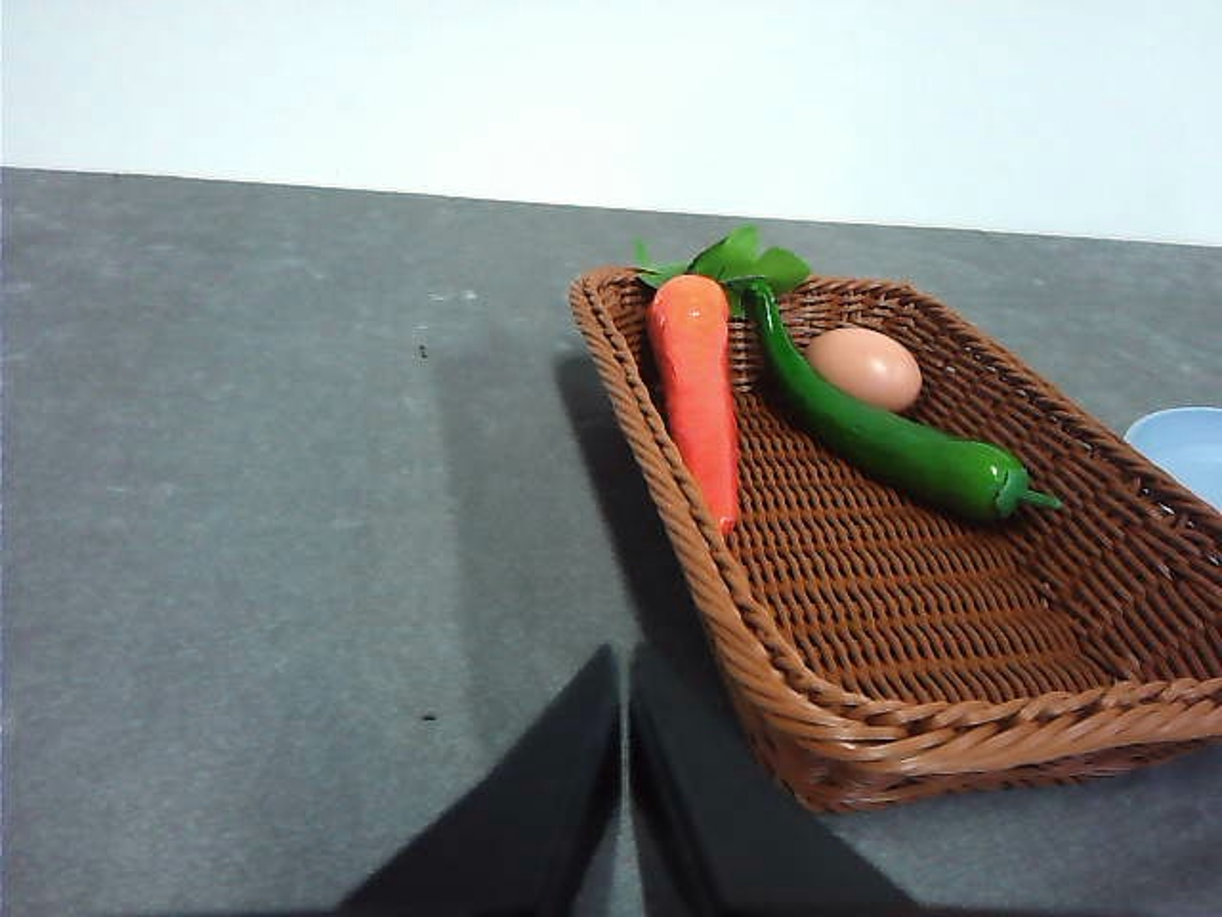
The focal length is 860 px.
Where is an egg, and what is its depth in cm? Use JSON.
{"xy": [863, 362], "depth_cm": 41.8}
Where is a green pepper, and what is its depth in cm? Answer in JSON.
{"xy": [969, 478], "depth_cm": 34.9}
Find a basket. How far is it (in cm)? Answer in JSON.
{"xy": [909, 650], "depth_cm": 30.1}
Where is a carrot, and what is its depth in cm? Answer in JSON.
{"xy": [690, 314], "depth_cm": 39.3}
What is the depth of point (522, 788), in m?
0.084
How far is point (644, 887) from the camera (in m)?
0.217
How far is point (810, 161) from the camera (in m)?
0.749
